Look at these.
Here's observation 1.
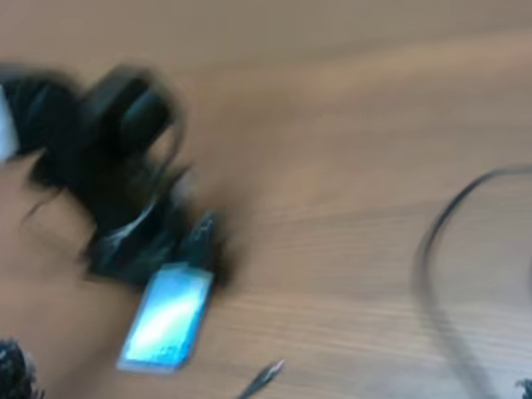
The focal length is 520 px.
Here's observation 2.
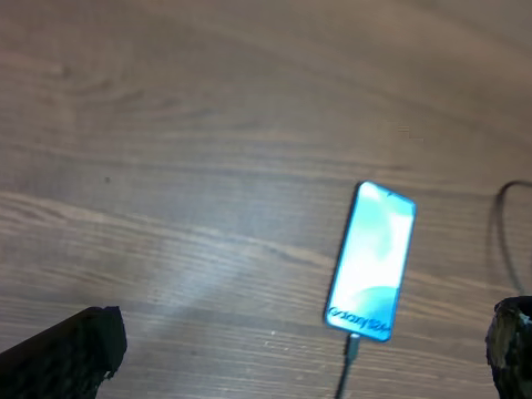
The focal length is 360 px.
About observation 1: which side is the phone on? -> left
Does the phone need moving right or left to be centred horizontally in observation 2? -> left
